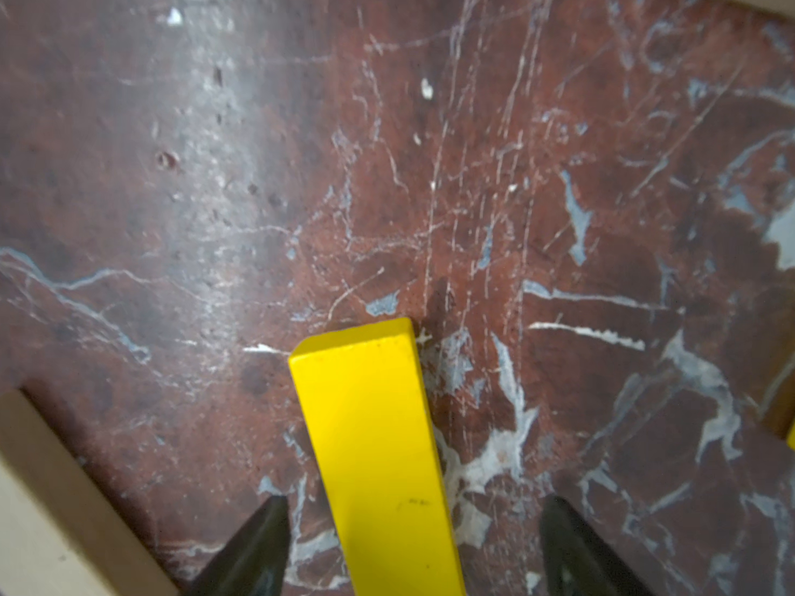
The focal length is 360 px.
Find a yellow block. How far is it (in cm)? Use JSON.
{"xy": [354, 367], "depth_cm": 8.5}
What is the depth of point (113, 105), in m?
0.086
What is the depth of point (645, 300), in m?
0.096
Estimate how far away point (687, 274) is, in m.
0.094
